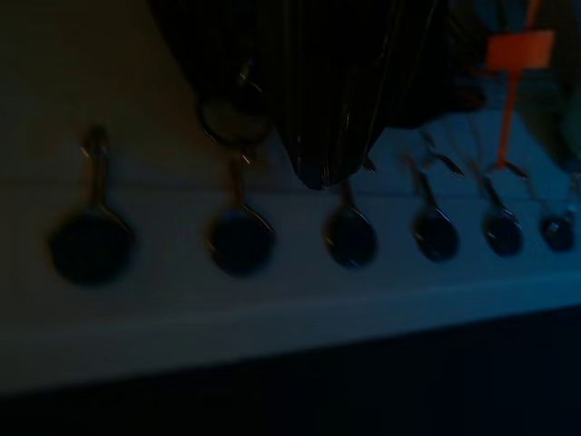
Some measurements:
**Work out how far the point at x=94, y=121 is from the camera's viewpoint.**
Around 11.0 centimeters.

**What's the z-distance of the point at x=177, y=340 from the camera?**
Around 10.9 centimeters.

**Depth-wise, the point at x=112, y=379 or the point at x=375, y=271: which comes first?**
The point at x=112, y=379.

